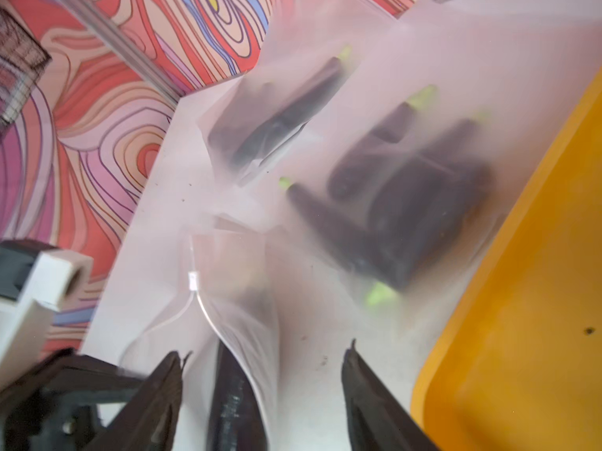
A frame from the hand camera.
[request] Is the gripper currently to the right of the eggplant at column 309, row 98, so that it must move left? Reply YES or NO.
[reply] NO
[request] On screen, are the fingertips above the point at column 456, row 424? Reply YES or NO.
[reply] YES.
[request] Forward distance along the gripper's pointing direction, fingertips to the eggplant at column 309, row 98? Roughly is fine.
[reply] Estimated 38 cm.
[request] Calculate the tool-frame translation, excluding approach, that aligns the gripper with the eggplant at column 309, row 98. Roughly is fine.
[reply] You'd move 7 cm right and 5 cm up.
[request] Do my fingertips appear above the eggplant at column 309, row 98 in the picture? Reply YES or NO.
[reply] NO.
